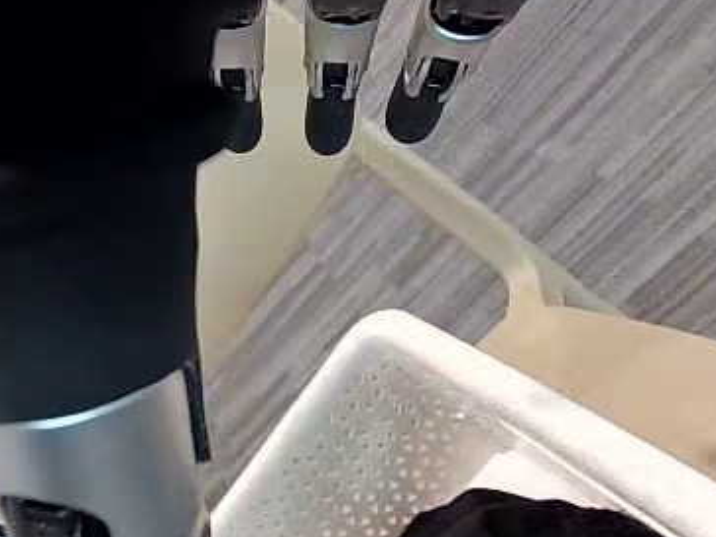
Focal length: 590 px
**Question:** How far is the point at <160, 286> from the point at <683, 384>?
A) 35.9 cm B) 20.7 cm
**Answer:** A

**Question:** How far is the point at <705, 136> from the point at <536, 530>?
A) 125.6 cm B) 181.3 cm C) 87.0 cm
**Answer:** C

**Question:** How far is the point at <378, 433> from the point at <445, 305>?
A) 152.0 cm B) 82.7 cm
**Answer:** B

